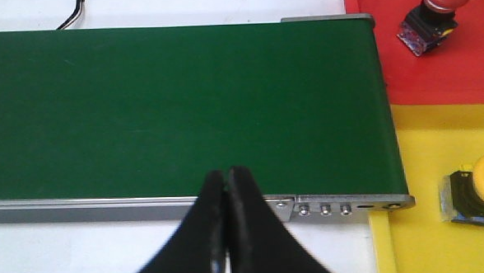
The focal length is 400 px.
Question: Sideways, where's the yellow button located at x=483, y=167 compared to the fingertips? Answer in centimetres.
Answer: right by 16.8 centimetres

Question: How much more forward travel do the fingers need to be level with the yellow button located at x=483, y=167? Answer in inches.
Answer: approximately 5.6 inches

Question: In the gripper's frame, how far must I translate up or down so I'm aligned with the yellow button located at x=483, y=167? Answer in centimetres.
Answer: down by 7.3 centimetres

